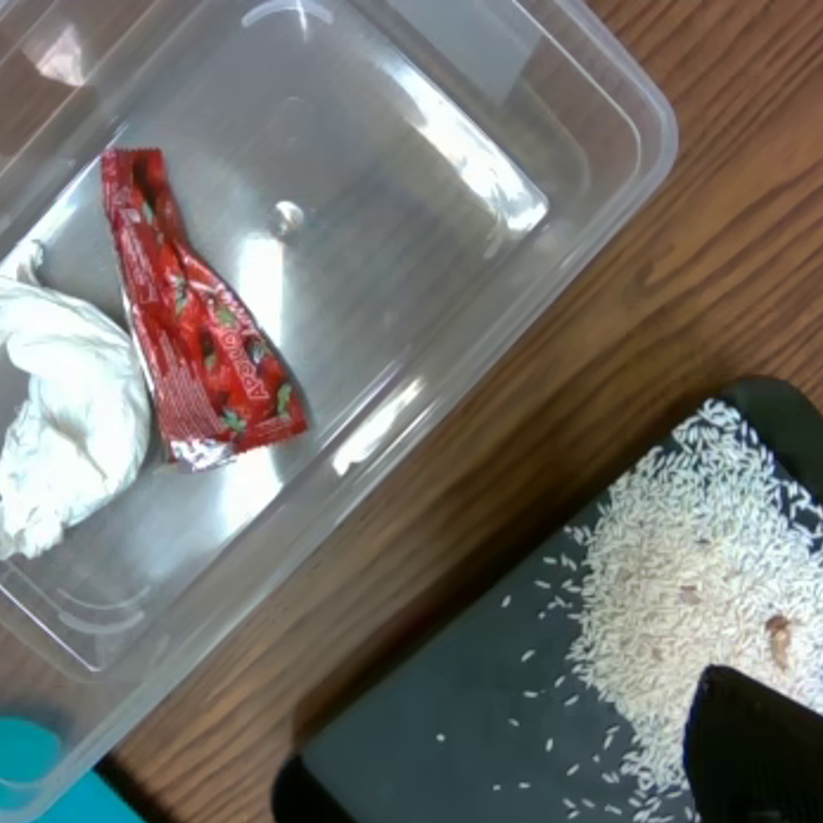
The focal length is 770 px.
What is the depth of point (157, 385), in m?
0.308
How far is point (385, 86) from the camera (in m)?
0.326
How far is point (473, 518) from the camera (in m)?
0.343
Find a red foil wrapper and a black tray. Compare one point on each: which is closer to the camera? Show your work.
Red foil wrapper: at (231, 411), depth ≈ 31.3 cm
Black tray: at (383, 790), depth ≈ 35.4 cm
Comparison: 31.3 < 35.4
Answer: red foil wrapper
